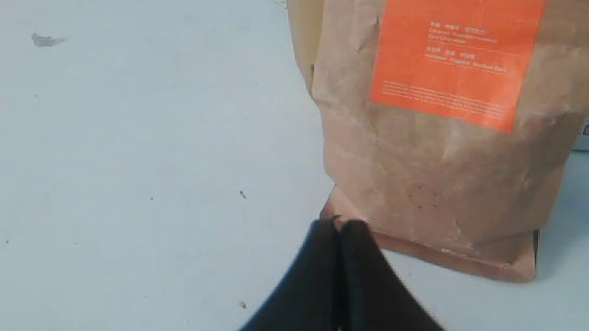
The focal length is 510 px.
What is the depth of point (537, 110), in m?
0.21
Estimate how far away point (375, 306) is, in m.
0.08
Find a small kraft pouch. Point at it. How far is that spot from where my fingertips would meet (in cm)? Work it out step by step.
Where the fingertips would meet: at (339, 256), depth ≈ 12.0 cm
Small kraft pouch: at (449, 101), depth ≈ 22.5 cm
Ahead = object depth − fingertip depth = 22.5 − 12.0 = 10.5 cm
Right of the fingertips ≈ 5.0 cm
Down from the fingertips ≈ -4.0 cm
Straight-line distance = √(ahead² + right² + down²) = √(10.5² + 5.0² + (-4.0)²) = 12.3 cm
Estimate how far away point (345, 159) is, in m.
0.26
